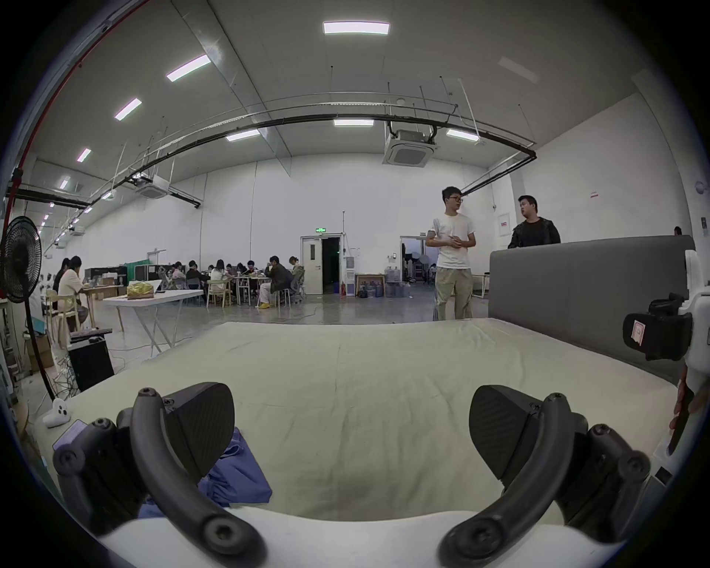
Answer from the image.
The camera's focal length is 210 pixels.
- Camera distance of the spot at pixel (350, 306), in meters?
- 5.431 m.
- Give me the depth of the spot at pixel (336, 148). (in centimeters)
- 666.8 cm.
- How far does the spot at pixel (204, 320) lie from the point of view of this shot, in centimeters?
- 338.1 cm.
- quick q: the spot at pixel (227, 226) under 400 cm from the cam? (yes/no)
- No.
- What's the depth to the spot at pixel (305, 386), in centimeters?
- 58.0 cm.
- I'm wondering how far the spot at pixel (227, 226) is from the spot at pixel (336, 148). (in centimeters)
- 510.6 cm.
